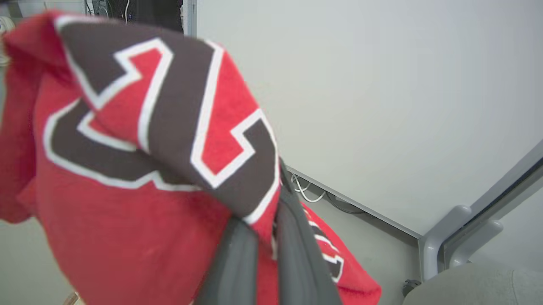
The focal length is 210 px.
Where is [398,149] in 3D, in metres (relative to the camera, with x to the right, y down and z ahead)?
(0.350, -0.005, 0.552)

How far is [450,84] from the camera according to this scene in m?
0.434

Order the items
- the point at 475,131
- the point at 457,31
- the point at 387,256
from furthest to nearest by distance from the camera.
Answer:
the point at 387,256, the point at 475,131, the point at 457,31

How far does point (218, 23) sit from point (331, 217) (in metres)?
0.756

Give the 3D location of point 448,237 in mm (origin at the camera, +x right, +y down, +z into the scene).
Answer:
(535, 257, 592)

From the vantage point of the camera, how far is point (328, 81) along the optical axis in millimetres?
569

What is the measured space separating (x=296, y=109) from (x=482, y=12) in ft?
1.495

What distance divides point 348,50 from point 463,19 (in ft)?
0.733

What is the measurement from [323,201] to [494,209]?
47.0 centimetres

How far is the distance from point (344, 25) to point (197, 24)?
19.59 inches

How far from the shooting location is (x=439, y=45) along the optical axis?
41.5cm

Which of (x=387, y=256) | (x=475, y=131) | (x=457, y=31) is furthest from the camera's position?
(x=387, y=256)

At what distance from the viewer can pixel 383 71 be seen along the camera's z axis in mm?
490

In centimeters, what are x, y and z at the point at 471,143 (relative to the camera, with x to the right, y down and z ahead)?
(47.0, -1.9, 46.1)

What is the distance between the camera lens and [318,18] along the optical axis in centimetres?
51.0

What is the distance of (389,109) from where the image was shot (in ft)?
1.706

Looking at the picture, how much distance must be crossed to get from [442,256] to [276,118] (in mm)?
664

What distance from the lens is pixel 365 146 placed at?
595 millimetres

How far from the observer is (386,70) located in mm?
487

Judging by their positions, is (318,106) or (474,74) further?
(318,106)

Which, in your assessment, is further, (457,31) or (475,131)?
(475,131)

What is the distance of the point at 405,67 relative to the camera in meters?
0.465
